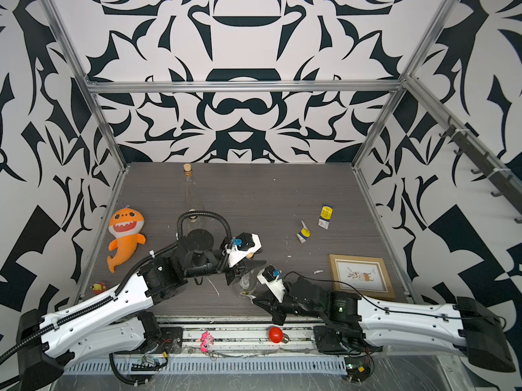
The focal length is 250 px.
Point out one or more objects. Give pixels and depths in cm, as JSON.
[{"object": "green circuit board", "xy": [148, 363], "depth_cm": 69.4}, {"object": "circuit board", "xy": [358, 369], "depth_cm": 71.8}, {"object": "white slotted cable duct", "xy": [177, 366], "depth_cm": 71.7}, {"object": "pink clip", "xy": [207, 340], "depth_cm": 74.9}, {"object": "red ball knob", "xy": [276, 335], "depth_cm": 73.7}]
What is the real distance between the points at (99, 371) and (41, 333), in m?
0.423
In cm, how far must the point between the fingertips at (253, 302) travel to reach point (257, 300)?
2.6
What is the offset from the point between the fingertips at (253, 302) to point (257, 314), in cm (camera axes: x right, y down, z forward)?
2.1, 7.0, 6.5
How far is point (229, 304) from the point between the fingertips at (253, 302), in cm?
12.0
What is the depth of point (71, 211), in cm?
89.1
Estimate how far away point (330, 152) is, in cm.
122.2
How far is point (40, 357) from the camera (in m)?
0.385
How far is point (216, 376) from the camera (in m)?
0.700
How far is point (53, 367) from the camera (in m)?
0.406
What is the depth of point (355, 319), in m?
0.555
